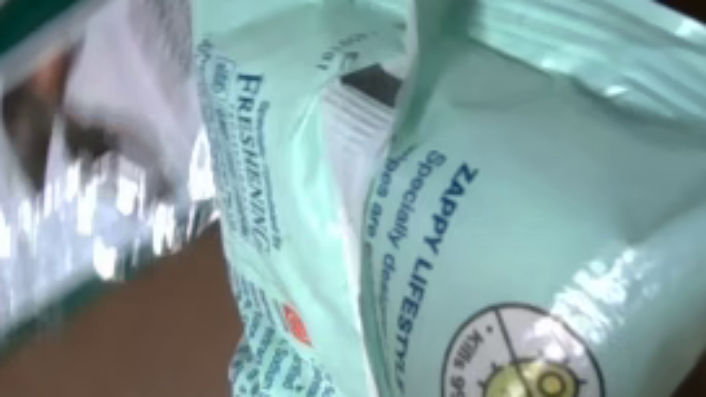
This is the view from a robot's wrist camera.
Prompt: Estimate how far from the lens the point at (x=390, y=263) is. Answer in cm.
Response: Roughly 7.1 centimeters

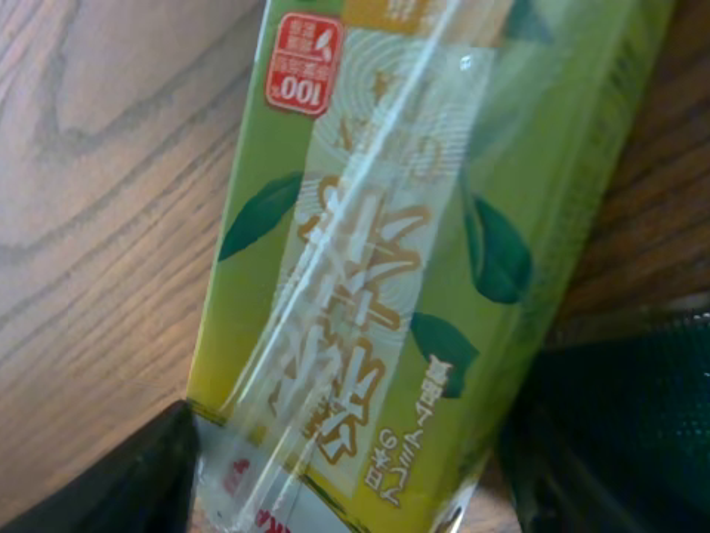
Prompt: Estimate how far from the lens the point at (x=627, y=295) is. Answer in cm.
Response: Roughly 8.8 centimeters

